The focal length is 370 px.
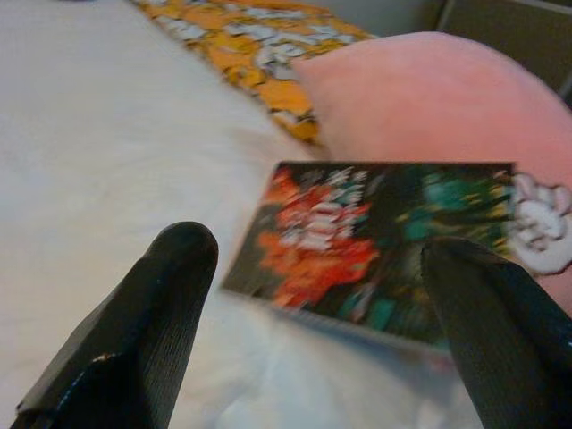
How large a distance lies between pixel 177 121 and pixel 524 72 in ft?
1.378

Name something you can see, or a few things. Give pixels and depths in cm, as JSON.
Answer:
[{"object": "book", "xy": [358, 246], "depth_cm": 28.6}]

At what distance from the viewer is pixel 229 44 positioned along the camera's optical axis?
0.784 metres

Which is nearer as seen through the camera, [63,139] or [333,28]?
[63,139]

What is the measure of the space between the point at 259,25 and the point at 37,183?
80.7cm

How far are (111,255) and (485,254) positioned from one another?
0.931 ft

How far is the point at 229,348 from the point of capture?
0.253 m

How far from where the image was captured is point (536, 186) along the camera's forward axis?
287 millimetres

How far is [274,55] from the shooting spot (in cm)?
76.7

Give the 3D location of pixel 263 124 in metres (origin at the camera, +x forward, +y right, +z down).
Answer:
(0.537, -0.041, -0.133)

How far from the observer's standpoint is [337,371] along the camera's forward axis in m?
0.264

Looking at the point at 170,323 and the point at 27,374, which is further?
the point at 27,374

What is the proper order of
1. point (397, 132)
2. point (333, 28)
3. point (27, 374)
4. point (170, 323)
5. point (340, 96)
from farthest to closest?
point (333, 28) > point (340, 96) > point (397, 132) > point (27, 374) > point (170, 323)

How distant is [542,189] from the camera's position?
28.7cm

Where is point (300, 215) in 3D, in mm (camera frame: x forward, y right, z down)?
(321, 9, 1)

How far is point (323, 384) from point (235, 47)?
712 mm

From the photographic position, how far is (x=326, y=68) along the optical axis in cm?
43.6

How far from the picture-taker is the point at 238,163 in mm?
440
